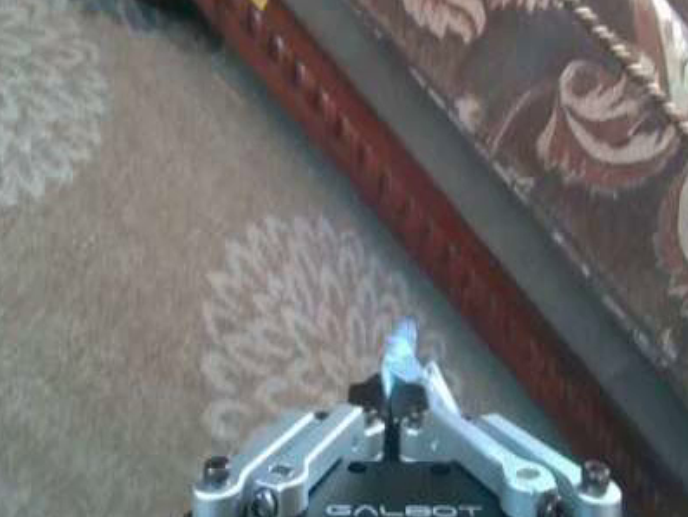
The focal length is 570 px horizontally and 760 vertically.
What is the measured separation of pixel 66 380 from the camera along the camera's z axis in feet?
1.711

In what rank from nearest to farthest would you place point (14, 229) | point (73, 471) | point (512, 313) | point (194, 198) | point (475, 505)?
point (475, 505) < point (73, 471) < point (14, 229) < point (194, 198) < point (512, 313)

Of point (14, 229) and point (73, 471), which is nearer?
point (73, 471)

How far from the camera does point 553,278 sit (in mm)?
769

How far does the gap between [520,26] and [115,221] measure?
466 mm

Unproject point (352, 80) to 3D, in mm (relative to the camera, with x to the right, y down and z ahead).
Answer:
(13, -179, 748)

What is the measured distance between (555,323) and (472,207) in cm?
17.5

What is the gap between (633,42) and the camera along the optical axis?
22.79 inches

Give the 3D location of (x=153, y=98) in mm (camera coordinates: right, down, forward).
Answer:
(-251, -160, 746)

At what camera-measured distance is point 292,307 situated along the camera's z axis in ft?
2.408

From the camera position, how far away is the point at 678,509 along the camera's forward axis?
0.849 m

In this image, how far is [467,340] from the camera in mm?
947

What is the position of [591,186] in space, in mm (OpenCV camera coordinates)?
(276, -60, 620)

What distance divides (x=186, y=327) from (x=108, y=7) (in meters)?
0.376

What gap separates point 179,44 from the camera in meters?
0.828

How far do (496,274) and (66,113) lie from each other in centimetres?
56.7

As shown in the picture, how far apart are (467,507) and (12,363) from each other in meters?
0.480

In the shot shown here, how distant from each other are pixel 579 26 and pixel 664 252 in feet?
0.706

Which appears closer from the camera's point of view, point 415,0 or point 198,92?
point 415,0

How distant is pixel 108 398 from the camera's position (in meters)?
0.538

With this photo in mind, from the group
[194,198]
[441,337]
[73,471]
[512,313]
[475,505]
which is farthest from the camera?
[441,337]

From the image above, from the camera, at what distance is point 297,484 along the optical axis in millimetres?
142

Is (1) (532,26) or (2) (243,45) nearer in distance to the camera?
(1) (532,26)
